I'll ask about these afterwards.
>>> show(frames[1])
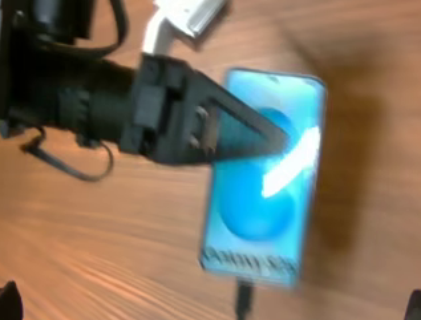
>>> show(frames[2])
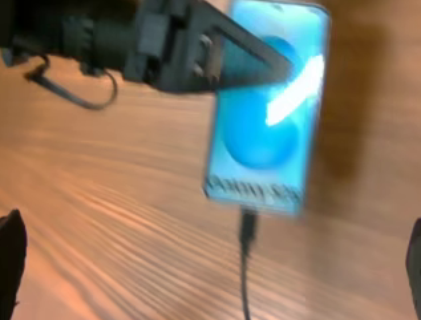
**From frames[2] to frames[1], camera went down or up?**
up

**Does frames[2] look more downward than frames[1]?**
yes

